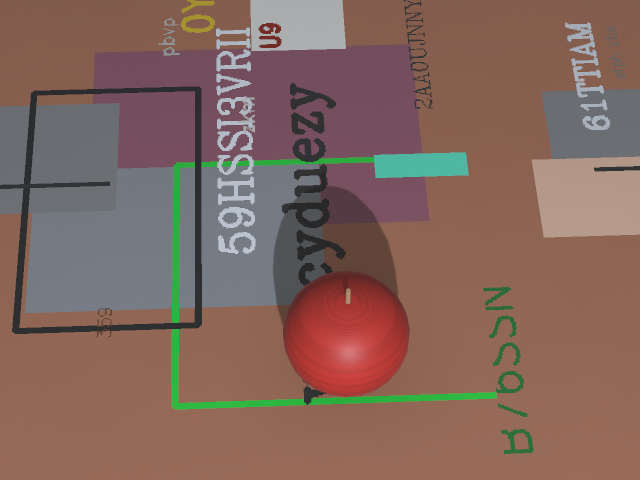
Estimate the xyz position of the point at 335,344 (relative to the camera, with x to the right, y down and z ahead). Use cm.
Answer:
(0.7, 5.0, 75.1)

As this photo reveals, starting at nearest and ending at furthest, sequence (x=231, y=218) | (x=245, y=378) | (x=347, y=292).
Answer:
(x=347, y=292) → (x=245, y=378) → (x=231, y=218)

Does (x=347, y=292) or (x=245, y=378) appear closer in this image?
(x=347, y=292)

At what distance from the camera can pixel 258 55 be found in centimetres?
92.6

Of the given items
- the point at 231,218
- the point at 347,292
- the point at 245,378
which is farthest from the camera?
the point at 231,218

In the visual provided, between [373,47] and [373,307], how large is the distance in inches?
8.98

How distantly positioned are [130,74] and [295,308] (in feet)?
0.728

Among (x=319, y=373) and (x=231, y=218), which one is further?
(x=231, y=218)

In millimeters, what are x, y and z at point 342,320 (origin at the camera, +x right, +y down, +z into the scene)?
(11, 39, 752)

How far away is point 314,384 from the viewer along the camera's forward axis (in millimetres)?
768

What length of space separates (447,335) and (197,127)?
0.640 ft

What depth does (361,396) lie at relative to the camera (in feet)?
2.605

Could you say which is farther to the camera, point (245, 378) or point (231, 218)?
point (231, 218)

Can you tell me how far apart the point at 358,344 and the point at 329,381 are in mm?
25

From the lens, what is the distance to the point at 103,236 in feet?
2.787

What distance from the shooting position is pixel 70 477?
2.513 feet

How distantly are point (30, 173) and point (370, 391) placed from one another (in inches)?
9.47

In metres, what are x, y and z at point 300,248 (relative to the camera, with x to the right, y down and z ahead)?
(-0.011, 0.005, 0.846)

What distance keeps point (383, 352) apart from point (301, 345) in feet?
0.132

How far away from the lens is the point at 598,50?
0.932 m

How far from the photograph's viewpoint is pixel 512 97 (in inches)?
35.82

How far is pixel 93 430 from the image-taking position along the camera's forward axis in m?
0.781

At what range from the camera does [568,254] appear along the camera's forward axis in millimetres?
846
